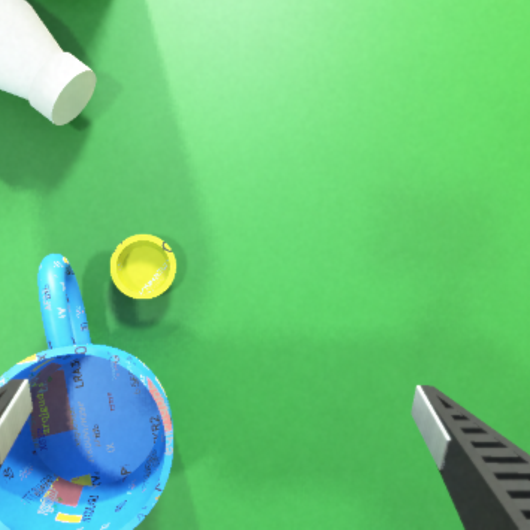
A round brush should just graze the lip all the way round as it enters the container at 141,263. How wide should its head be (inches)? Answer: 1.0
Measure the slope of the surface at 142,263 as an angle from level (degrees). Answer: 0
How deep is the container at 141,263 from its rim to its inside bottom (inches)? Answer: 0.4
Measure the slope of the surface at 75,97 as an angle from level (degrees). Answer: 90
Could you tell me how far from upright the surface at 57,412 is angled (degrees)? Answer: 90
